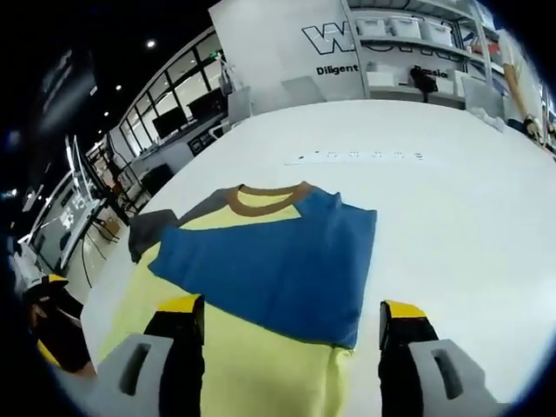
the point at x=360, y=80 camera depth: 1.674 m.
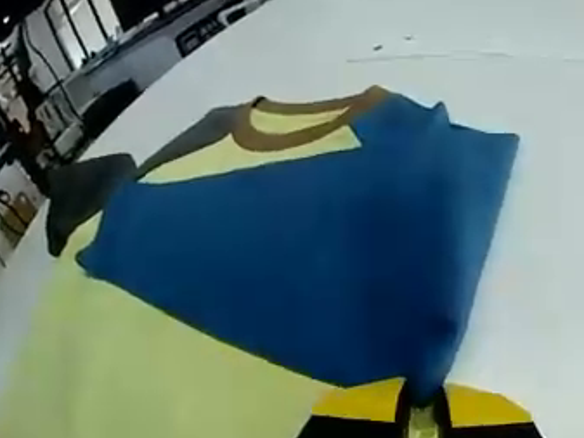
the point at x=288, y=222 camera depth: 0.192 m.
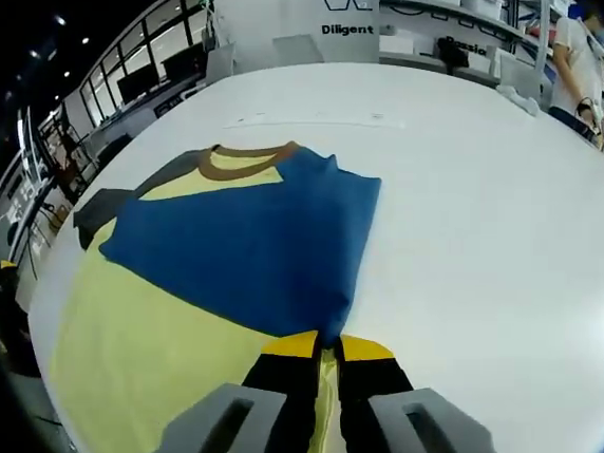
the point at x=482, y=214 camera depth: 0.152 m.
